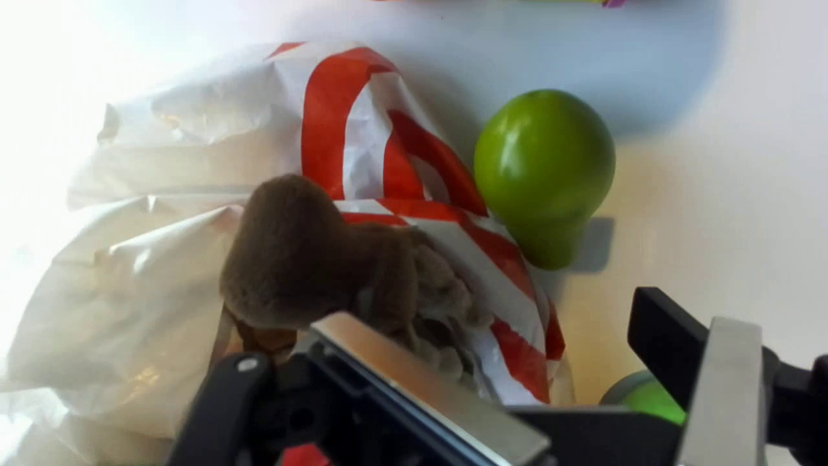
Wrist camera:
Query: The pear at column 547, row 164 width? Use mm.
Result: 67 millimeters
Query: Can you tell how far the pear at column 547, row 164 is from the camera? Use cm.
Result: 21.1 centimeters
